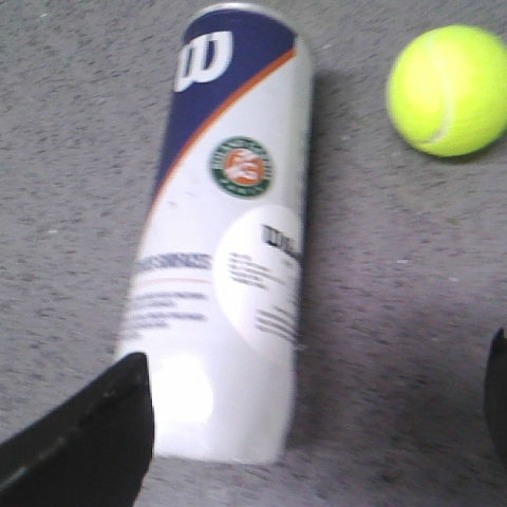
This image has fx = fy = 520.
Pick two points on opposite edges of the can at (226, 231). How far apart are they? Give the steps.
True span ≈ 7.0 cm
Opposite edges: (144, 227), (303, 236)
Span in pixels = √((303 − 144)² + (236 − 227)²) = 159 px
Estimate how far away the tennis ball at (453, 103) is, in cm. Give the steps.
True span ≈ 6.3 cm
Opposite edges: (453, 25), (453, 154)
Span in pixels = 154 − 25 = 129 px
Depth = focal length × true span ÷ span in pixels = 520 × 6.3 ÷ 129 = 25.4 cm
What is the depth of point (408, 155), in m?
0.302
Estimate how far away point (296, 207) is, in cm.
24.1
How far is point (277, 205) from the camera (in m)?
0.227
